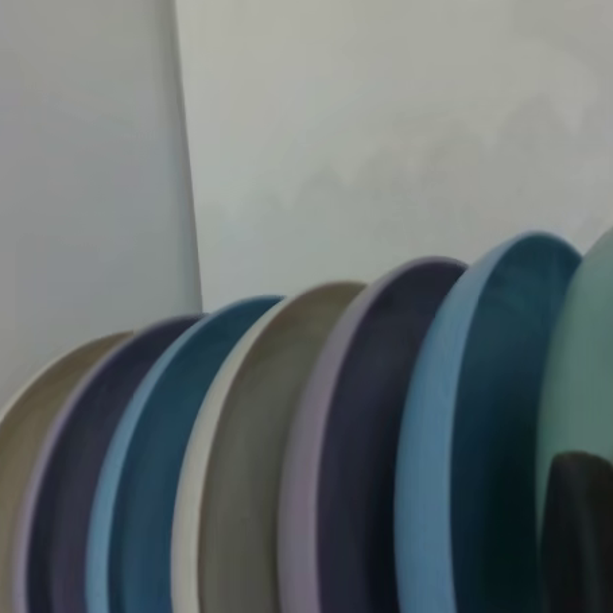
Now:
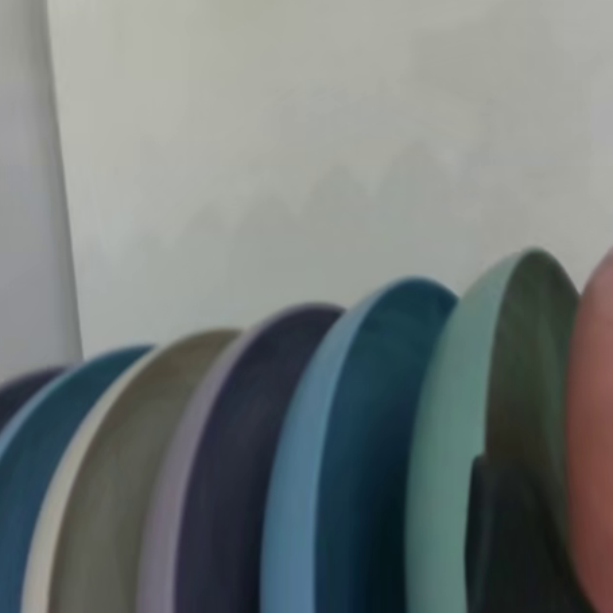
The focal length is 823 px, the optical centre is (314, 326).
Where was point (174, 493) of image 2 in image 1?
[311, 432]
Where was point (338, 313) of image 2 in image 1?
[462, 268]
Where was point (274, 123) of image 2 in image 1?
[389, 83]
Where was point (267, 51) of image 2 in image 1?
[385, 11]
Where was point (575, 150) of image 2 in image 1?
out of view
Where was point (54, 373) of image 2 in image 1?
[191, 321]
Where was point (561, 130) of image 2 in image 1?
out of view
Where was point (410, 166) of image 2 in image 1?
[527, 125]
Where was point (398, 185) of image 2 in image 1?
[514, 144]
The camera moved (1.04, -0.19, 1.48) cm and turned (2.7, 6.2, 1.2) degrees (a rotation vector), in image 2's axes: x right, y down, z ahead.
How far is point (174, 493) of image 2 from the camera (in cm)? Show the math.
In image 1: (311, 432)
Lens distortion: small
Without the rotation = (311, 432) rotated by (-2.7, -6.2, -1.2) degrees = (224, 473)
Parallax in x = 224 − 174 = 50 px
Pixels from centre = 224 − 314 = -90 px
Depth = (focal length × move right − pixels from centre × move ahead) ÷ parallax = (823 × 1.04 − (-90) × 1.48) ÷ 50 = (855.92 − (-133.2)) ÷ 50 = 989.12 ÷ 50 = 19.8 cm
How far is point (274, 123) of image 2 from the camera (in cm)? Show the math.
In image 1: (389, 83)
Lens distortion: small
Without the rotation = (389, 83) rotated by (-2.7, -6.2, -1.2) degrees = (295, 125)
Parallax in x = 295 − 274 = 21 px
Pixels from centre = 295 − 314 = -19 px
Depth = (focal length × move right − pixels from centre × move ahead) ÷ parallax = (823 × 1.04 − (-19) × 1.48) ÷ 21 = (855.92 − (-28.12)) ÷ 21 = 884.04 ÷ 21 = 42.1 cm
